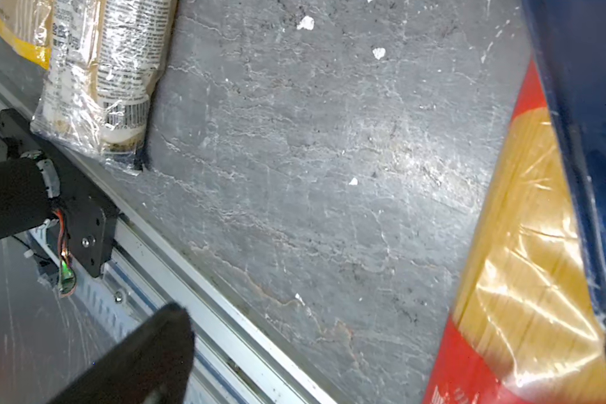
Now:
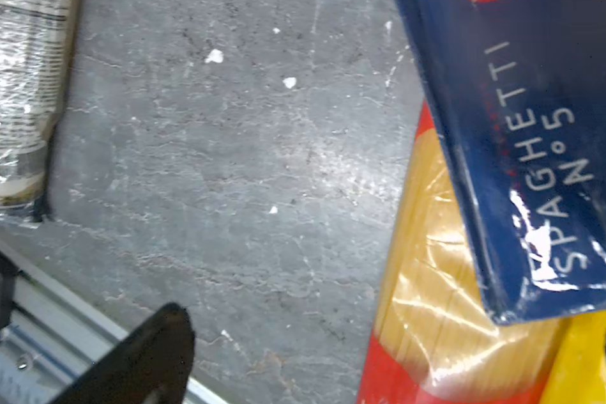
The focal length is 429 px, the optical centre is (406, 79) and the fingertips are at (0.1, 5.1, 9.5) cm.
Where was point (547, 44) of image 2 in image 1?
out of view
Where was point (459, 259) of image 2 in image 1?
[556, 253]
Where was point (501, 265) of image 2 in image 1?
out of view
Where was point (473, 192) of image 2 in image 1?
[589, 179]
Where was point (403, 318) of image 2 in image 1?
[486, 308]
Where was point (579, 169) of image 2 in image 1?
out of view
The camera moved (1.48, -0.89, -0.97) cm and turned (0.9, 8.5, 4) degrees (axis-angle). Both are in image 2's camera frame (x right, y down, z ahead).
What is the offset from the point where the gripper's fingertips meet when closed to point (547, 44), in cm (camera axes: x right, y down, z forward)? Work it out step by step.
In image 1: out of view, so can't triangulate
Depth ~ 12.7 cm
Right of the camera = (x - centre x) * depth / focal length = (547 - 406) * 12.7 / 429 = 4.2 cm
Down from the camera = (y - centre y) * depth / focal length = (44 - 79) * 12.7 / 429 = -1.0 cm
Offset = (right, down, depth) - fingertips = (4.2, -1.0, 12.7) - (0.1, 5.1, 9.5) = (4.1, -6.1, 3.2) cm
Between the fingers? no
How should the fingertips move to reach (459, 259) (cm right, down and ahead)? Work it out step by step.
In image 1: (556, 253)
Lens distortion: small
Corrected for the turn = (556, 253) rotated by (-0.9, -8.5, -4) degrees = (500, 245)
Shift in x = 500 - 459 = 41 px
Pixels from centre = 500 - 406 = 94 px
Depth = (focal length * move right - pixels from centre * move ahead) / shift = (429 * 1.48 - 94 * (-0.97)) / 41 = (634.92 - (-91.18)) / 41 = 726.1 / 41 = 17.7 cm
Right of the camera ~ 2.2 cm
Down from the camera ~ 6.9 cm
Offset = (right, down, depth) - fingertips = (2.2, 6.9, 17.7) - (0.1, 5.1, 9.5) = (2.1, 1.8, 8.2) cm
Between the fingers? no
